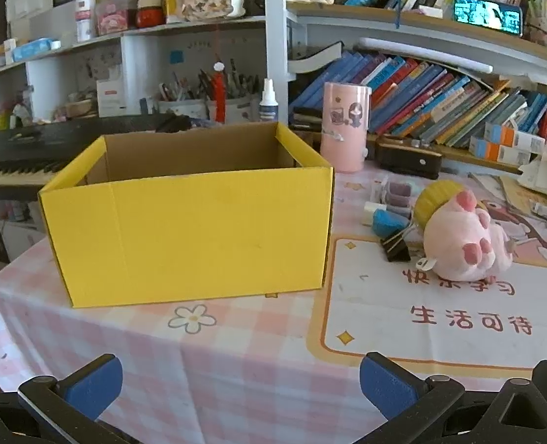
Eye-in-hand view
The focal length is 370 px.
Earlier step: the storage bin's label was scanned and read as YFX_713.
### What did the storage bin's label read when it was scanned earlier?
The storage bin's label read YFX_713.

### please estimate depth for the point at (375, 157)
Report lengths in centimetres. A rough figure will do. Use a full sentence.
In this image, the depth of the point at (375, 157) is roughly 70 cm.

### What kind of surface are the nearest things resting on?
A table with a pink checked cloth

### Quick one: how much further out is the point at (402, 65) than the point at (496, 215) in centimetres? A rough figure will do. Use a full sentence.
Depth-wise, the point at (402, 65) exceeds the point at (496, 215) by 21 cm.

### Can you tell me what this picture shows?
An open yellow box sits on a cloth-covered table beside a pink plush toy and some small items, with shelves of books behind and the gripper's fingertips at the bottom edge.

### Is the yellow box near (192, 234) more than 15 cm from where the picture was taken?
yes

